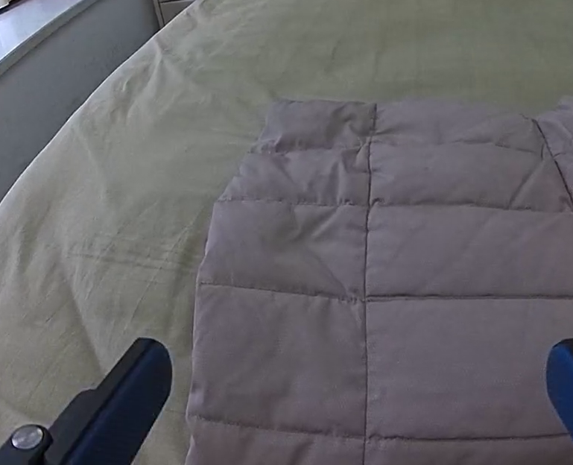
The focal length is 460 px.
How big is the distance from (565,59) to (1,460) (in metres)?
0.733

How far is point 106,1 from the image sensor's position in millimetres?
1456

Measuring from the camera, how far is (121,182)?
45.9cm

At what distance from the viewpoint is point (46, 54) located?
4.069 feet

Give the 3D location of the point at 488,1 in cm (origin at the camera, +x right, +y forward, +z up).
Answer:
(37.8, 74.0, 44.7)

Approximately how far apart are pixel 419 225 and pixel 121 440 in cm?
22.0

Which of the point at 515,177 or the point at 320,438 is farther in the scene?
the point at 515,177

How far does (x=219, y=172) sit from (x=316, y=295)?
0.230 meters

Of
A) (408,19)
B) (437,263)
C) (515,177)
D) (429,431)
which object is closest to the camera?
(429,431)

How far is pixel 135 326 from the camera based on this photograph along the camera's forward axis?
332 mm

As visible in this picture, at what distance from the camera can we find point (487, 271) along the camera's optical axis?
23.3 cm

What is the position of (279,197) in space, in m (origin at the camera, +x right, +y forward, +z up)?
(-0.005, 0.309, 0.024)

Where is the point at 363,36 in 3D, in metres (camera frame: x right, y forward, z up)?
(0.112, 0.651, 0.302)

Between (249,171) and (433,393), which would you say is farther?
(249,171)

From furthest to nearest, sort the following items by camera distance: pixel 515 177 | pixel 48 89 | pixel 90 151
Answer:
pixel 48 89, pixel 90 151, pixel 515 177

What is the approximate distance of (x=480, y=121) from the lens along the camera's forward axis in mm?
337

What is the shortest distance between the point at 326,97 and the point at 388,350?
0.374 metres

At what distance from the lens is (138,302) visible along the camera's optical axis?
34.8 cm

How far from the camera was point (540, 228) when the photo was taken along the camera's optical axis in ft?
0.795

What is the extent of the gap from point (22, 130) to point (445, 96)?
1.221m

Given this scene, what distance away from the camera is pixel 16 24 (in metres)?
1.339

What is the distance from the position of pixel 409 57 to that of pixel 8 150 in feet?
3.748
